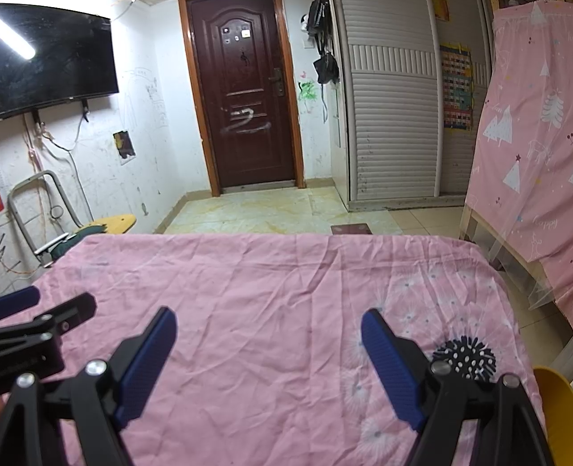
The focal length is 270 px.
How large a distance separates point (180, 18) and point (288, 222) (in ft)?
6.92

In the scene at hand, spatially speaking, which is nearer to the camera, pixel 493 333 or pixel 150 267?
pixel 493 333

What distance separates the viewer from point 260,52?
82.10 inches

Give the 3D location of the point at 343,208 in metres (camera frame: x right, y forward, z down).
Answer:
(0.457, 2.158, -0.193)

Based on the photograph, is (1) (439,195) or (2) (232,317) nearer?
(2) (232,317)

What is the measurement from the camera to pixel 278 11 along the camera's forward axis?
180.6cm

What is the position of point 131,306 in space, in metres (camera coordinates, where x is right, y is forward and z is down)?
(-0.155, 0.237, 0.073)

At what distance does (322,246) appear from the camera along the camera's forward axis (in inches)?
11.22

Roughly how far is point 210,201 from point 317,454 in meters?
2.58

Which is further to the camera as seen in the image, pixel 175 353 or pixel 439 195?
pixel 439 195

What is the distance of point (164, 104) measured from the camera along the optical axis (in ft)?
7.16

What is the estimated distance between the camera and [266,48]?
2.07 m

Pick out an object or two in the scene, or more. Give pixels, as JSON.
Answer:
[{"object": "yellow bin", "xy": [562, 426]}]

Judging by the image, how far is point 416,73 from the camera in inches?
61.40

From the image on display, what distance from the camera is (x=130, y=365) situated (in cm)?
6.8

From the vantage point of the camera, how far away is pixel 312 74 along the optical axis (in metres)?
2.11

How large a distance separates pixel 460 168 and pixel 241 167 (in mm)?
2007

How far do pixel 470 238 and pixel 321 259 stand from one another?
168.1cm
